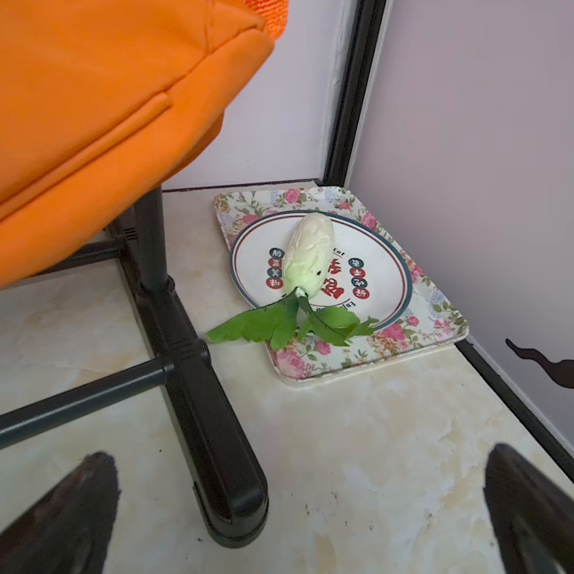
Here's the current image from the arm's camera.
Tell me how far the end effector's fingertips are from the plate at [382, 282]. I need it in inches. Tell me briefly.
The gap is 14.3 inches.
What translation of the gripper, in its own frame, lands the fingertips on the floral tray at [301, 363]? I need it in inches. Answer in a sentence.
Move the gripper 0.1 inches left, 5.6 inches down and 7.9 inches forward.
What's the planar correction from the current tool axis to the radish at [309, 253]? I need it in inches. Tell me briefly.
Shift 0.2 inches right and 3.4 inches down.
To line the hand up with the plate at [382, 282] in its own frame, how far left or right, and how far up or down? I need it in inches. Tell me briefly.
It's 3.7 inches right and 5.3 inches down.
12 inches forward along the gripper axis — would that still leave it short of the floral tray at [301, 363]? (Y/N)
N.
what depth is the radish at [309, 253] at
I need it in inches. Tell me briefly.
Looks like 15.6 inches.
